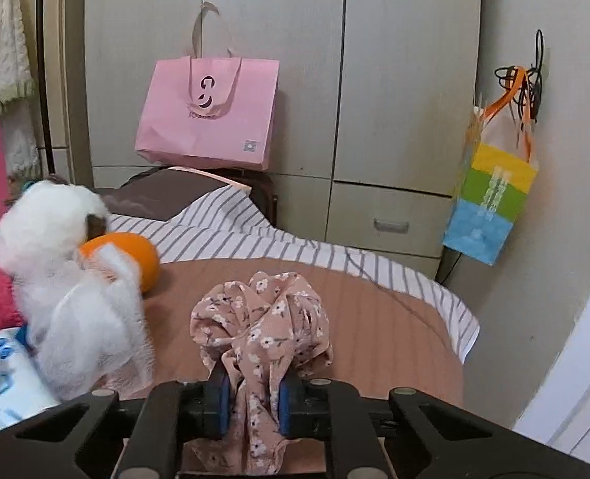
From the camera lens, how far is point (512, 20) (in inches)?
25.93

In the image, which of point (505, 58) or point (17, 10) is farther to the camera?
point (17, 10)

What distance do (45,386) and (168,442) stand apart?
112mm

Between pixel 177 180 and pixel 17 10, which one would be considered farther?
pixel 17 10

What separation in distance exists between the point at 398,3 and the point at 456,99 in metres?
0.278

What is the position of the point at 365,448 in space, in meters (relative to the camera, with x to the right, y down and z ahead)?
(0.014, 0.038, 0.063)

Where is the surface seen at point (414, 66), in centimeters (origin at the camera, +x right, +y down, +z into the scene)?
(30.0, -42.8, 85.8)

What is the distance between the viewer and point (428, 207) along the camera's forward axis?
3.325 ft

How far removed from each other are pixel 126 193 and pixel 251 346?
407mm

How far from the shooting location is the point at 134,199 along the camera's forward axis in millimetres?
451

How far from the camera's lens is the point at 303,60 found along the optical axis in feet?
2.864

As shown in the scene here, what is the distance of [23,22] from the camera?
864 millimetres

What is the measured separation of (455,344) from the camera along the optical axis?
0.266 meters

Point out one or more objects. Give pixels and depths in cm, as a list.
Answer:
- pink bag (206, 112): 82.4 cm
- pink floral scrunchie (263, 322): 12.9 cm

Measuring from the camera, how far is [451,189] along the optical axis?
0.984m

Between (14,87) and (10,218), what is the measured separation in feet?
3.423

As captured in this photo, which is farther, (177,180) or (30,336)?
(177,180)

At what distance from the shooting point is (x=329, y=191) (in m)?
1.015
